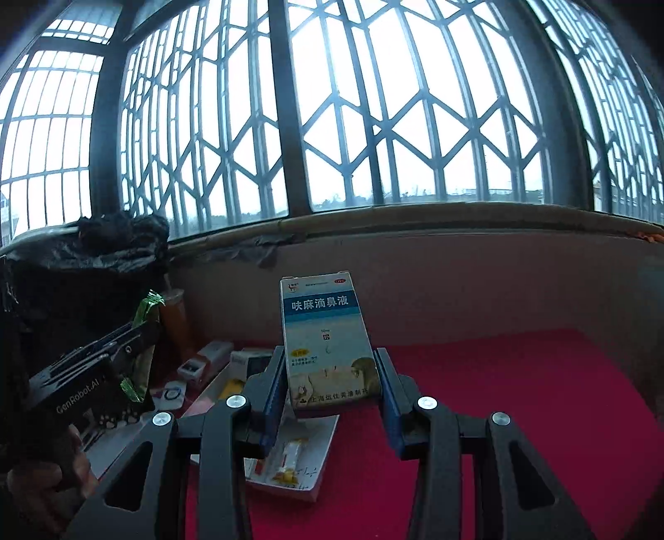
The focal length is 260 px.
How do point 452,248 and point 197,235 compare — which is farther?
point 197,235

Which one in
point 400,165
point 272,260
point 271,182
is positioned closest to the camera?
point 272,260

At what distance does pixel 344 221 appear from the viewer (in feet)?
1.816

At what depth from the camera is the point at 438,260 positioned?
50.3 centimetres

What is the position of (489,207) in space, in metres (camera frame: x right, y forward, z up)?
(0.372, 0.483, 0.182)

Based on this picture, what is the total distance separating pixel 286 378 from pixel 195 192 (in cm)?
94.8

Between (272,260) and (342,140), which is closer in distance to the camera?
(272,260)

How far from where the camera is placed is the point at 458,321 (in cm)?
52.9

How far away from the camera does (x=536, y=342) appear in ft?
1.458

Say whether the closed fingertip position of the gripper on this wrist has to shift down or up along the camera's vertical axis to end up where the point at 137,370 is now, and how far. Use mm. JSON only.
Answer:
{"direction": "down", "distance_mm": 29}

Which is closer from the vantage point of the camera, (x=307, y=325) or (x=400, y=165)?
(x=307, y=325)

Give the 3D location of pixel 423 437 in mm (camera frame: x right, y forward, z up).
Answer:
(29, 64, -46)

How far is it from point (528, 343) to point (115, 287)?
0.946m

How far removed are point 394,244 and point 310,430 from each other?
0.388 m

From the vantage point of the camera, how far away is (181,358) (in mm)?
586

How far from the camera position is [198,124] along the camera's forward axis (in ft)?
2.394

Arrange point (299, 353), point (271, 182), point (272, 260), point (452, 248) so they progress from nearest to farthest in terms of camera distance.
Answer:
point (299, 353) → point (452, 248) → point (272, 260) → point (271, 182)

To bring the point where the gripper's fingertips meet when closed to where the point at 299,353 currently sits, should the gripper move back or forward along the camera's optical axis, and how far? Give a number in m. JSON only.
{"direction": "back", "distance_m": 0.023}

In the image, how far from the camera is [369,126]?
0.588 meters

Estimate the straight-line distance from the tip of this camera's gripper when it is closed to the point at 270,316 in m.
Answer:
0.521

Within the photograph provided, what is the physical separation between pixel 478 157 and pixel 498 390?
2.100 feet

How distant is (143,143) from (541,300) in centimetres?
156.4

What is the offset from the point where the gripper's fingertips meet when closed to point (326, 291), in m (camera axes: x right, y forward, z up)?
(-0.002, -0.002, 0.034)

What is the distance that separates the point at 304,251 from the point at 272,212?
304mm

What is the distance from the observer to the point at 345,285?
0.129m

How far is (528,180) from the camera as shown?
57.2 centimetres

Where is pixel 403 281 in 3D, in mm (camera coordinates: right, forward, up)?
(161, 532, 12)
